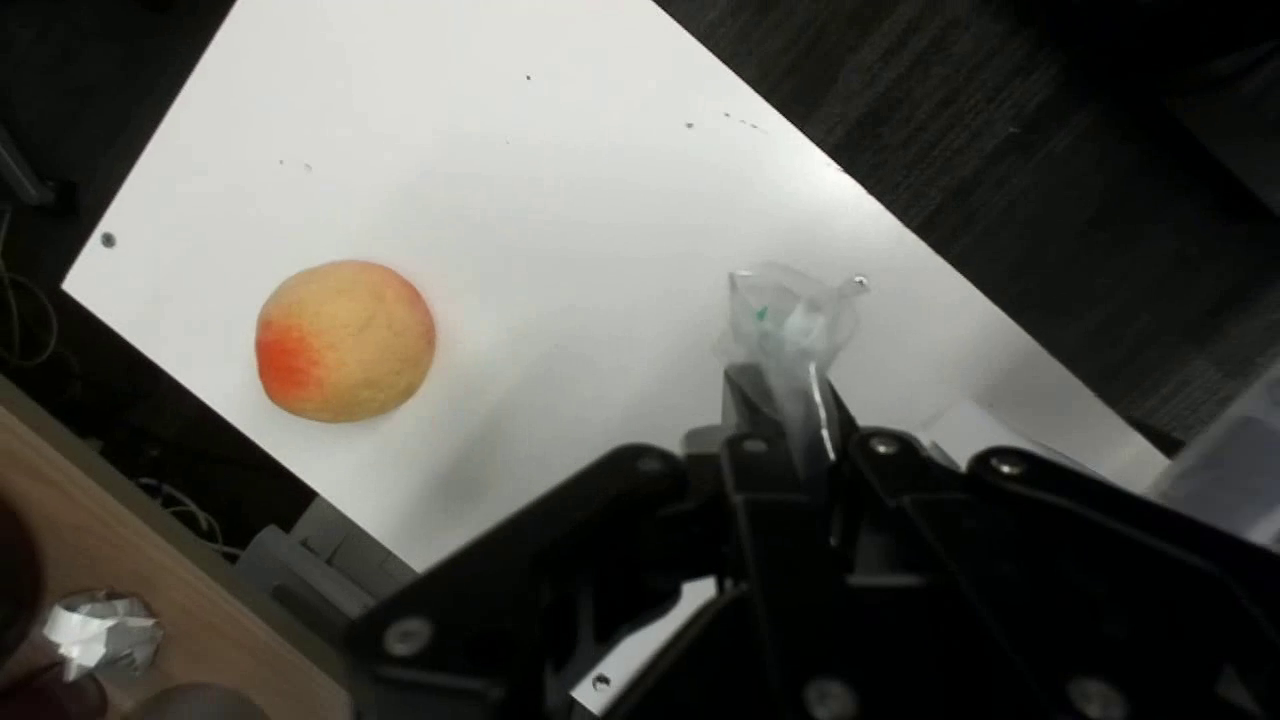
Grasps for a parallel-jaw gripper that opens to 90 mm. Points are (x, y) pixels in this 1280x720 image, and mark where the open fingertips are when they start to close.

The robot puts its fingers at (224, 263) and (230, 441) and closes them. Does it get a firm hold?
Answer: No

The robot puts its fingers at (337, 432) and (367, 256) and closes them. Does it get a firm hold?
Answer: Yes

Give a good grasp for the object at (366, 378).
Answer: [[310, 248], [388, 434]]

